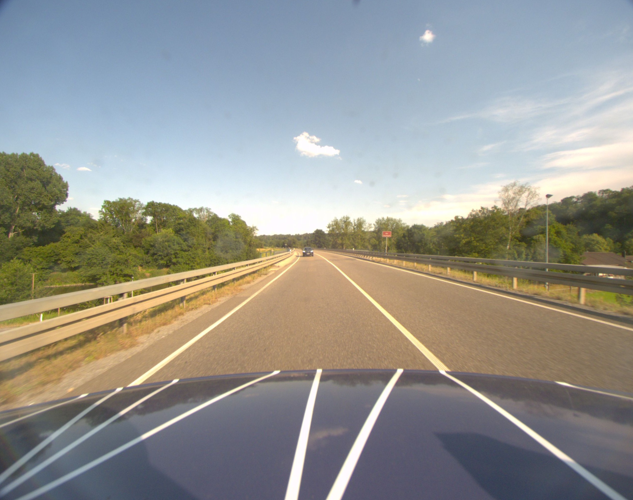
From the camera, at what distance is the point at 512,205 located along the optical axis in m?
43.3

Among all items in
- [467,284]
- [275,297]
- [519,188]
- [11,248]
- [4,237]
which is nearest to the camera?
[275,297]

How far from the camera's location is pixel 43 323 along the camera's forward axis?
3.18 meters

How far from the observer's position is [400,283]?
9.65 m

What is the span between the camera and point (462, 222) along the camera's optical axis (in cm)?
3959

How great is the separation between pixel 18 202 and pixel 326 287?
10318 centimetres

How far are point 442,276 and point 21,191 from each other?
338 ft

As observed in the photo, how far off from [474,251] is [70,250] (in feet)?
319

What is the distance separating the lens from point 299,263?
2457 centimetres

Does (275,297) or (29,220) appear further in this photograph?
(29,220)

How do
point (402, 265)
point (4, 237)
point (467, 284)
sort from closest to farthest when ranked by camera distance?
point (467, 284)
point (402, 265)
point (4, 237)

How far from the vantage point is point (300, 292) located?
354 inches

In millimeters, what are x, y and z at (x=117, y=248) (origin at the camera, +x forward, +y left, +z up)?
(73652, 60587, 539)

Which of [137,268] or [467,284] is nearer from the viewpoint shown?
[467,284]

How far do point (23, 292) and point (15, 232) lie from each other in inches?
2582

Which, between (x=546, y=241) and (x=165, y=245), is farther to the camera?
(x=165, y=245)

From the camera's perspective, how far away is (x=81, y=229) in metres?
71.8

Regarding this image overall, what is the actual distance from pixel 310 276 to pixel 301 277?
541 mm

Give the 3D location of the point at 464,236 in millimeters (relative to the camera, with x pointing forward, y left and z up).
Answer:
(36823, -23052, 2051)

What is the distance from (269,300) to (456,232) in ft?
129

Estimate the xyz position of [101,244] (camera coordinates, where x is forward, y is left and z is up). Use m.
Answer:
(67.12, 59.59, 1.57)

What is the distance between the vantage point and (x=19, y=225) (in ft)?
224

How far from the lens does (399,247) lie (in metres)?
63.1
